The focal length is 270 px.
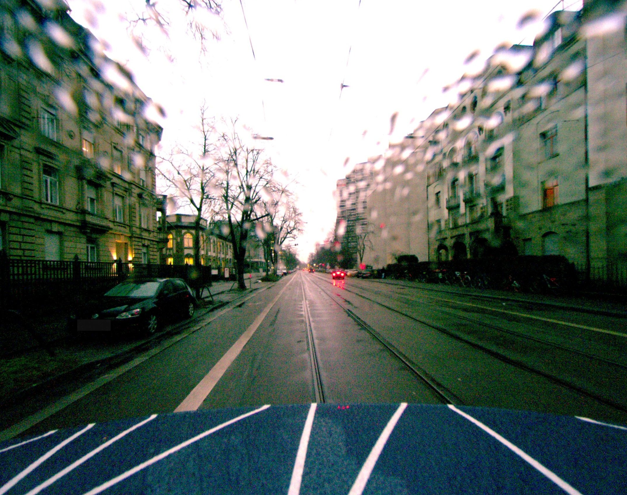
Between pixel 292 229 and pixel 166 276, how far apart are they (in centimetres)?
3321

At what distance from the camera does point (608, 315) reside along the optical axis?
25.7ft

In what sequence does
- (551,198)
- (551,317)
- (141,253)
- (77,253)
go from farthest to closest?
(141,253) → (551,198) → (77,253) → (551,317)

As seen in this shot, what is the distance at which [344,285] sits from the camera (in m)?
24.0

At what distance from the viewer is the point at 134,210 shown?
24.0 metres

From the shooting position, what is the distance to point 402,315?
893cm

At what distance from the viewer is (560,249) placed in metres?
17.8

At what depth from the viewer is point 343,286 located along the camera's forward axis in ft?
75.0

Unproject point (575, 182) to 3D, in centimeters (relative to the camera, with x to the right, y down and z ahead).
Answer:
(1639, -396, 1691)

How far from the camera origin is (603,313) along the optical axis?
8.22 m

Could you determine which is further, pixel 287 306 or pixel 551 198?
pixel 551 198

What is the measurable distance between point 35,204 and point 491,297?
81.5 ft

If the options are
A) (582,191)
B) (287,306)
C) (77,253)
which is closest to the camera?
(287,306)

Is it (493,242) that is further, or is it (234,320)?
(493,242)

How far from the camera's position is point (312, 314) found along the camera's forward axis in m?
9.54

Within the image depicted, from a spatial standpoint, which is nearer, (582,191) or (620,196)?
(620,196)

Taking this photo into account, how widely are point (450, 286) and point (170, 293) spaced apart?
59.7 ft

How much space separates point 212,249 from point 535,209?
137ft

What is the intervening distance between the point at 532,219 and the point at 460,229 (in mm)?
6050

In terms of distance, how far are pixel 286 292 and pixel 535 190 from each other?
19604 millimetres

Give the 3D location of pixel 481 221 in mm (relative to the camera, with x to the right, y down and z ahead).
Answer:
(14064, -2100, 22414)

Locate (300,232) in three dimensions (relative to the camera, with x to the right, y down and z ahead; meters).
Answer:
(-2.48, -2.79, 53.17)

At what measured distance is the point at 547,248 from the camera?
18.8m
